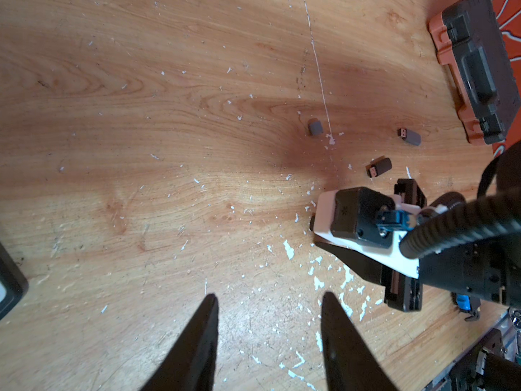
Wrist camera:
Give me the fingertip distance to the grey cover seen at (315, 126). Measure in millimeters.
The gap is 230 millimeters.
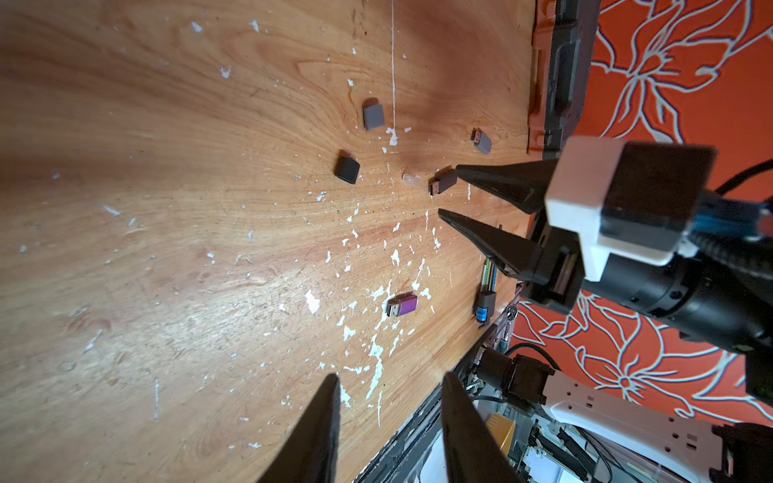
Give me the fingertip distance to the small purple metal USB stick seen at (402, 304). Measure in millimeters.
The gap is 191 millimeters.
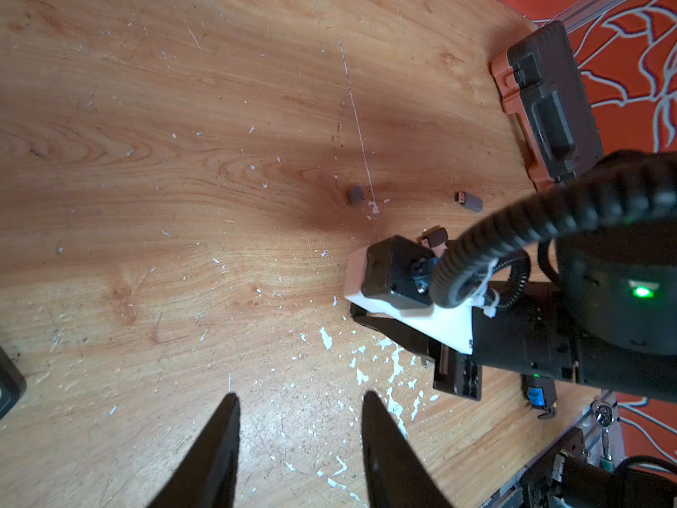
Give me the fingertip distance to the small greyish usb drive. Measure in millimeters.
The gap is 391 millimeters.
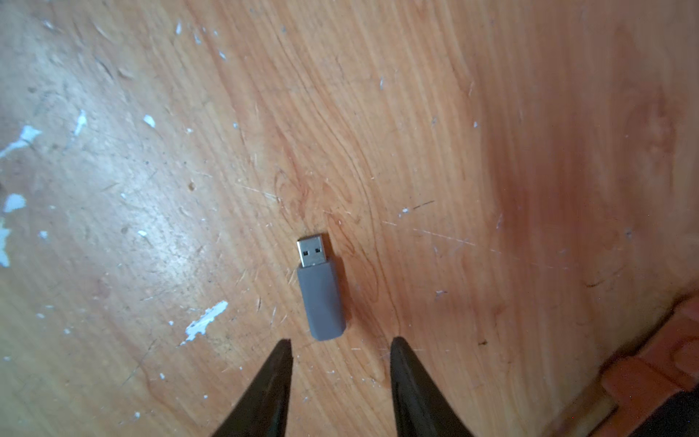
Give me the fingertip distance to the grey usb drive seen at (321, 294). Measure in millimeters.
The gap is 34 millimeters.
